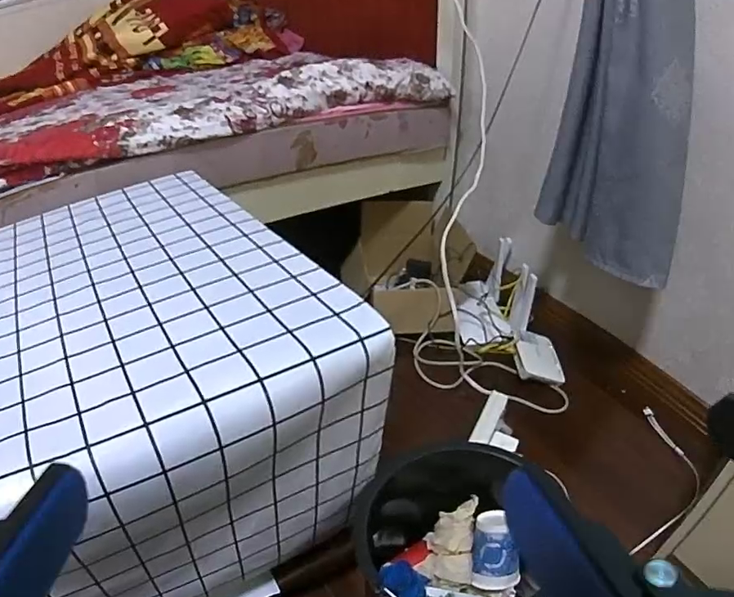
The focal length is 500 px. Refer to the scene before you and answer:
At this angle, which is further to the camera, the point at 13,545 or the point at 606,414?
the point at 606,414

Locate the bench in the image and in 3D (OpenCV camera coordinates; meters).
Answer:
(19,356), at (-0.310, 0.050, 0.367)

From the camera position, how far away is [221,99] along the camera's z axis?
0.90m

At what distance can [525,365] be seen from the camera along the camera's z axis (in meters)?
0.99

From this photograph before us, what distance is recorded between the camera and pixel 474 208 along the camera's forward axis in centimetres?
129.5

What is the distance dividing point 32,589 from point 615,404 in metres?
1.11

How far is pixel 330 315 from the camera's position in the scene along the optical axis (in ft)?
1.41

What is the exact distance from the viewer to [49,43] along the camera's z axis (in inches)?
63.71

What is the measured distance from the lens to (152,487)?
1.023ft

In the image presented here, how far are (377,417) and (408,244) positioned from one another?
88.8 centimetres

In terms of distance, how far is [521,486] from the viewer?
0.343 feet

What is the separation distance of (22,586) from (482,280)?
1315 mm

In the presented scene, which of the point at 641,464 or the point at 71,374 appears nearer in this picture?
the point at 71,374

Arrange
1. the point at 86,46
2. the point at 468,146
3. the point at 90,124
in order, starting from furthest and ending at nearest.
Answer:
the point at 86,46
the point at 468,146
the point at 90,124

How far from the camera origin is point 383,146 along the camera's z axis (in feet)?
3.61

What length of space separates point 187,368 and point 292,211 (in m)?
0.71

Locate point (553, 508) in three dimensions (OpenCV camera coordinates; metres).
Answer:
(0.040, 0.042, 0.091)

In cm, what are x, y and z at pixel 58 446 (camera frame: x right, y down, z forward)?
(-21.3, 10.4, 29.0)
